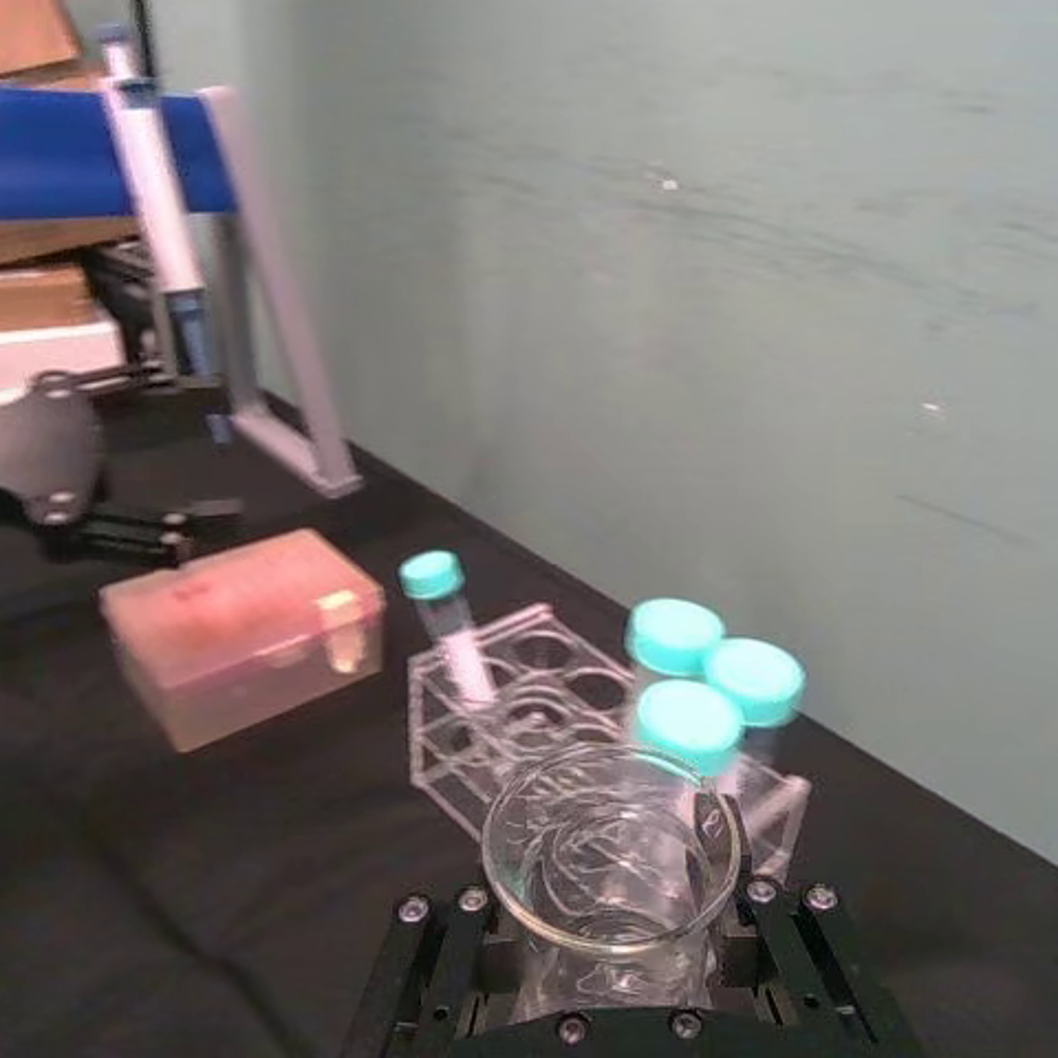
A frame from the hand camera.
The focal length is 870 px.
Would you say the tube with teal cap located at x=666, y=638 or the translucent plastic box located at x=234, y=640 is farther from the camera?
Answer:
the translucent plastic box
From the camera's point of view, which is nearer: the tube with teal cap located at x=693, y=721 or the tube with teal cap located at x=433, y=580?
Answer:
the tube with teal cap located at x=693, y=721
